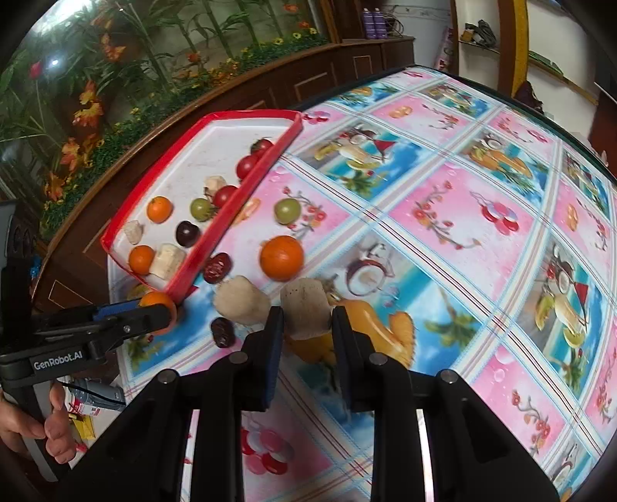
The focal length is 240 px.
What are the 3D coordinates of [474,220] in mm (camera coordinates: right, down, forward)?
(155, -32, 177)

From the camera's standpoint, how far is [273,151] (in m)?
0.259

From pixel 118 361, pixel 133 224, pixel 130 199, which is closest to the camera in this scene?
pixel 118 361

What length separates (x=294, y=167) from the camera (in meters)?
0.270

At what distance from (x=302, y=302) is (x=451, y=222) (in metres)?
0.156

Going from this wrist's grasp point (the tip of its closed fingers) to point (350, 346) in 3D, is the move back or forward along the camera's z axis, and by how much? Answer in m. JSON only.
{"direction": "back", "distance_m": 0.045}

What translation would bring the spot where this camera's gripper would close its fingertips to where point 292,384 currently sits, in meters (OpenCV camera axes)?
(-0.010, 0.054, 0.018)

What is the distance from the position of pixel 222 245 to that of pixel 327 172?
138 millimetres

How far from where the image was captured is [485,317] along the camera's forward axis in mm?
134

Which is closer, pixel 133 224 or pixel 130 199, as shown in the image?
pixel 133 224

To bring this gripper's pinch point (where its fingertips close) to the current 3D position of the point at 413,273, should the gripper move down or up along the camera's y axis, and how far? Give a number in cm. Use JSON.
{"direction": "up", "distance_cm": 2.2}

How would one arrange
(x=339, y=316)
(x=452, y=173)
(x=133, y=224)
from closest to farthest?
(x=339, y=316) < (x=452, y=173) < (x=133, y=224)

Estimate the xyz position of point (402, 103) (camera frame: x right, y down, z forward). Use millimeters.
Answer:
(159, -247, 308)

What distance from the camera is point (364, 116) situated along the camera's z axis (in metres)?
0.301

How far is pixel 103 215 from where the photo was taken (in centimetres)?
69.7

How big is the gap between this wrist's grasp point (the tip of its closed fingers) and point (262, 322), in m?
0.060

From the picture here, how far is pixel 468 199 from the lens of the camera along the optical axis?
190 mm

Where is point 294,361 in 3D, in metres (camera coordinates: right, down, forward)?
(-0.008, 0.075, 0.156)

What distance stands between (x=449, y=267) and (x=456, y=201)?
0.075 metres

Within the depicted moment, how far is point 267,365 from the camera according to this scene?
7.7 cm

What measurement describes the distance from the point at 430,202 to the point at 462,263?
0.069 metres

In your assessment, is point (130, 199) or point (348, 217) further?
point (130, 199)

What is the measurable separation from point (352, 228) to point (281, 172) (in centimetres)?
12.2

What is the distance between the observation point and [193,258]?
0.655ft

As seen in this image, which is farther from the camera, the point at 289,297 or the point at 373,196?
the point at 373,196

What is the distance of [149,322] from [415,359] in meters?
0.185

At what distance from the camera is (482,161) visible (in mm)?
213
